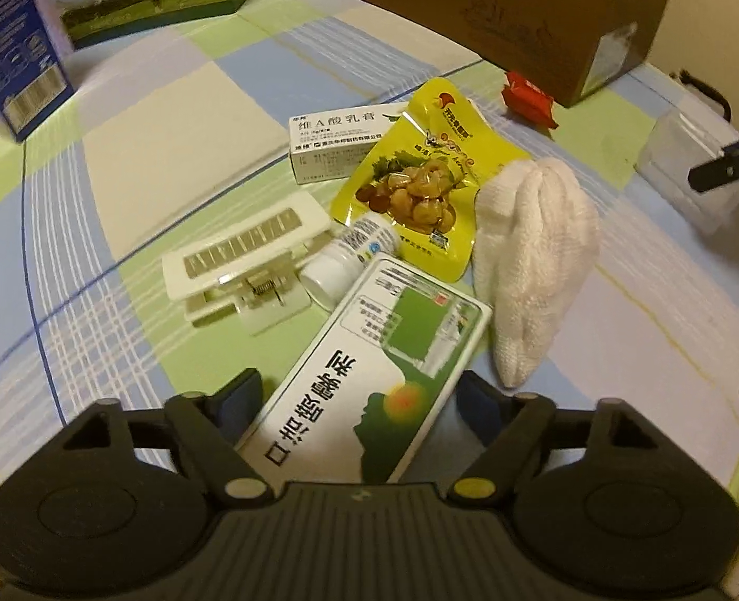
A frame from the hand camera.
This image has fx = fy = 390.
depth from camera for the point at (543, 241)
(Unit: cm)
~13 centimeters
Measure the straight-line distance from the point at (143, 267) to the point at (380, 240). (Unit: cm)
~14 centimeters
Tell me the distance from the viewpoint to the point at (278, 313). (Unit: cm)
~19 centimeters
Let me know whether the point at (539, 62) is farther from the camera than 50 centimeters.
no
